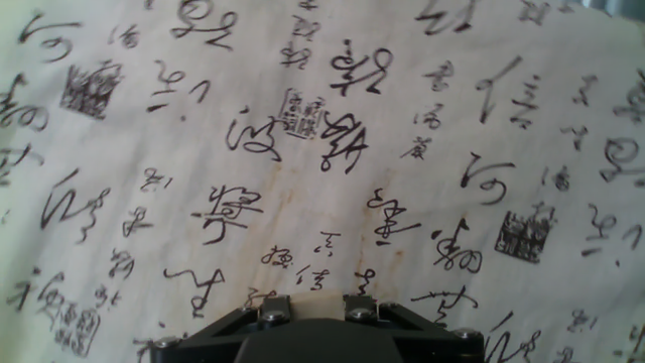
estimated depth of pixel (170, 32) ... 304 mm.
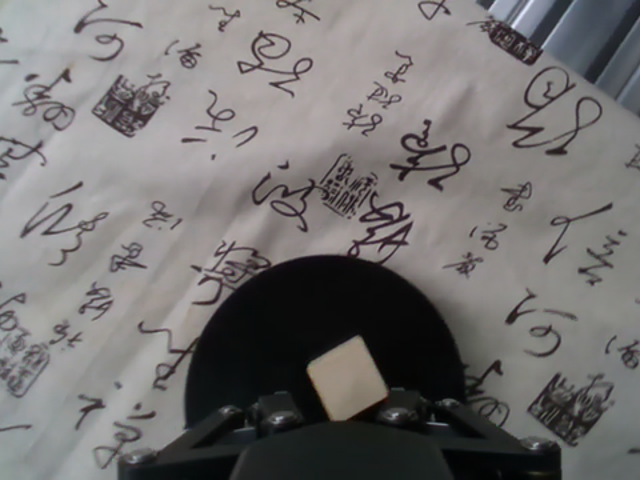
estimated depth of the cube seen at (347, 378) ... 291 mm.
